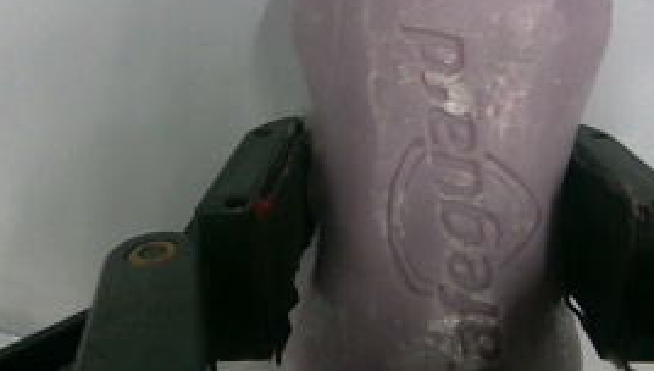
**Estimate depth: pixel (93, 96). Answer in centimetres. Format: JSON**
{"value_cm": 10.9}

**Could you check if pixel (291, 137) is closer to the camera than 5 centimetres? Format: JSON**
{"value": false}

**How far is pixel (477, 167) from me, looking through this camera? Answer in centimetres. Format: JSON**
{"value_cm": 6.9}

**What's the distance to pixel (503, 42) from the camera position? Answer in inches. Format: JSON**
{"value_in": 2.6}

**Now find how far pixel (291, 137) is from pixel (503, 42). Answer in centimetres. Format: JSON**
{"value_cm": 3.7}

